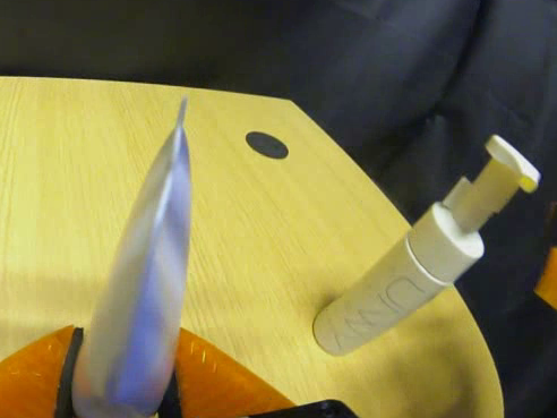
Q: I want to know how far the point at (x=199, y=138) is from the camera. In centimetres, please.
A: roughly 34.9 centimetres
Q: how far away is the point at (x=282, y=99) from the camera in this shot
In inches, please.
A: roughly 20.5 inches
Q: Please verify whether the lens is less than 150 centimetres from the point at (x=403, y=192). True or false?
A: true
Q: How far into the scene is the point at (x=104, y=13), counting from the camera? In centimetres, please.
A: roughly 27.5 centimetres
